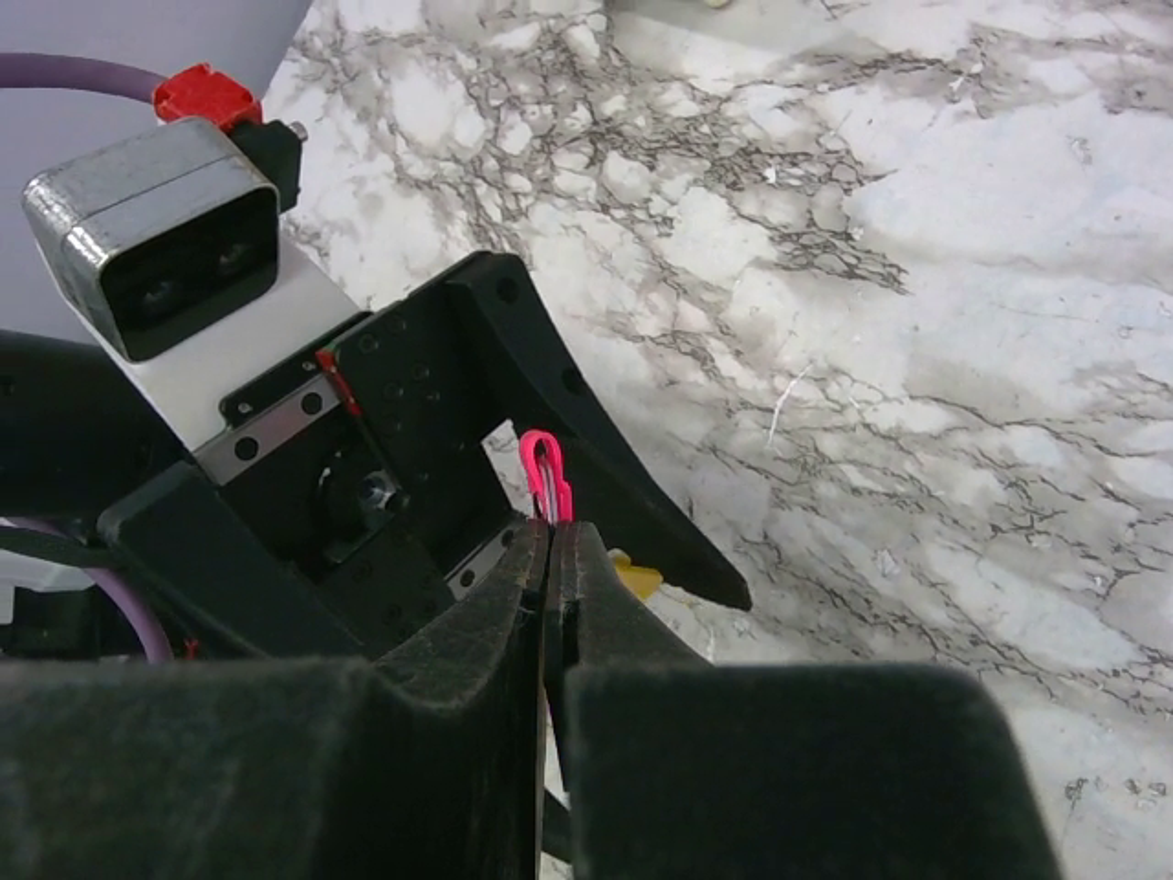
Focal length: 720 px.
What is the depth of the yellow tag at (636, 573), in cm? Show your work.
True span: about 1.7 cm
Edge pixels: (615, 552), (654, 591)
Span in the image = sqrt((654 - 615)^2 + (591 - 552)^2) = 55 px
Depth = focal length * true span / span in the image = 720 * 1.7 / 55 = 22.3 cm
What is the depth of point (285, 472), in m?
0.189
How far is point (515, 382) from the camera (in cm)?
20.9
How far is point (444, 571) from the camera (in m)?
0.231
